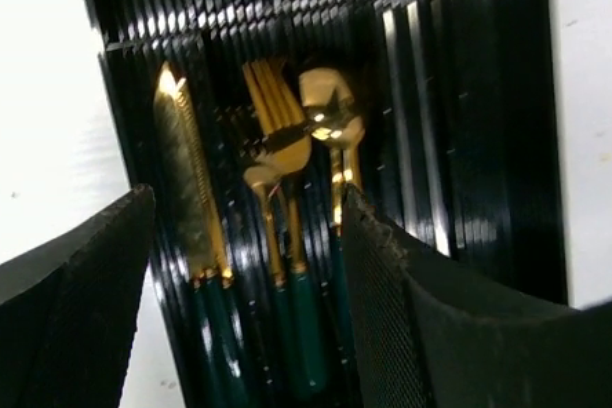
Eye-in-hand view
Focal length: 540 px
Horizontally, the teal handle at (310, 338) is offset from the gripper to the right.
